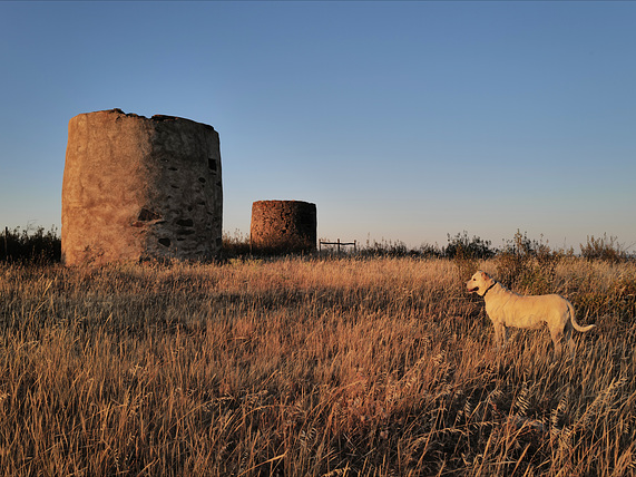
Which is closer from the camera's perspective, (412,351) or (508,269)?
(412,351)

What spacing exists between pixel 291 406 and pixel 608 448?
1.59 meters

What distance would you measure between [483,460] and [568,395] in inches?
48.7

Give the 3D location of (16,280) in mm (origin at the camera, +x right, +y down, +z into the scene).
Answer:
(-4436, 615, 6337)

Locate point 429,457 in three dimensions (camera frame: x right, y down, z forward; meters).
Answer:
(0.59, 1.15, 2.26)

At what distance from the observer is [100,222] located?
8.20 m

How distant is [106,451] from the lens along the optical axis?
6.48 ft

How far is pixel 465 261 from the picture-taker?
288 inches

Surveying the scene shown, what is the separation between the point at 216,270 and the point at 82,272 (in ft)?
7.05

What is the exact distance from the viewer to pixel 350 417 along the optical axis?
231cm

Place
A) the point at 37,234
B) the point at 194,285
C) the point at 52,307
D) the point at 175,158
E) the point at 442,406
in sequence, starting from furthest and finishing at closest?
the point at 37,234, the point at 175,158, the point at 194,285, the point at 52,307, the point at 442,406

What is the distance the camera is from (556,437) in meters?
2.45

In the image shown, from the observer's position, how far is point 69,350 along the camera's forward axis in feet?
10.1

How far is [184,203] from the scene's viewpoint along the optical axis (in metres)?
8.57

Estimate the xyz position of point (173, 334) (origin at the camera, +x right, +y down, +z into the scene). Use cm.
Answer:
(-138, 92, 410)

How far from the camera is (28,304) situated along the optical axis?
5.06m

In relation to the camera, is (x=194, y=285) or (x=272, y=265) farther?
(x=272, y=265)

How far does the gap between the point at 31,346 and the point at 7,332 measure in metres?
0.95

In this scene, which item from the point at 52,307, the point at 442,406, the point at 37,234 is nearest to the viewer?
the point at 442,406

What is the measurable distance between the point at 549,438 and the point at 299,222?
12.5 meters

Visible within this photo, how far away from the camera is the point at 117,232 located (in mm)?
8147

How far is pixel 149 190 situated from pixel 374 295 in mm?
4916

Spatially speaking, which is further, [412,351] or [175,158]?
[175,158]
